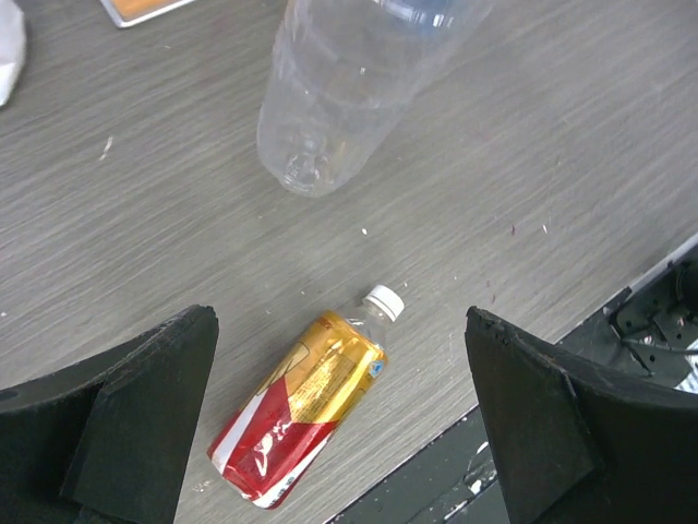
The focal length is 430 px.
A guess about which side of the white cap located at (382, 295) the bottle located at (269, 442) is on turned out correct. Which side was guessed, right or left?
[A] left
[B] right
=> A
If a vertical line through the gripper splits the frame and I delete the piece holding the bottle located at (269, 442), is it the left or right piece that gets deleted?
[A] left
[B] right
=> A
